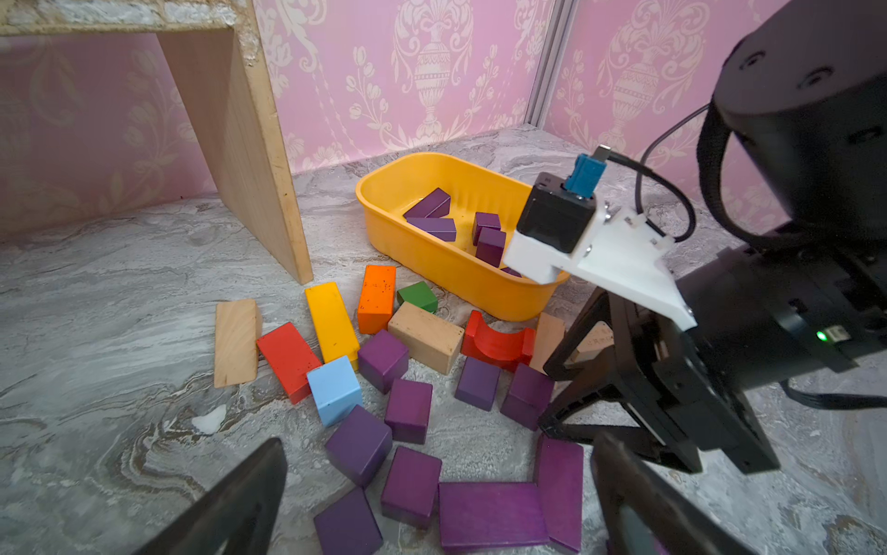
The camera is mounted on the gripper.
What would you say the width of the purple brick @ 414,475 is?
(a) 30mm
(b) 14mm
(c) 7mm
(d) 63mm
(a) 30mm

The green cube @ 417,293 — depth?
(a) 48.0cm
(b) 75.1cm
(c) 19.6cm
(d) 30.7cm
(d) 30.7cm

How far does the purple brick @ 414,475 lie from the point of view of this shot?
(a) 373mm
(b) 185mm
(b) 185mm

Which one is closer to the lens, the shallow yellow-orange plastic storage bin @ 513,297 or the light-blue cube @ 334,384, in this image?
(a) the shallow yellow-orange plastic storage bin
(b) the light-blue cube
(b) the light-blue cube

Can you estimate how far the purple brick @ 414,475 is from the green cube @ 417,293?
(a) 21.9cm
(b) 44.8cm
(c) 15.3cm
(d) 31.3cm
(c) 15.3cm

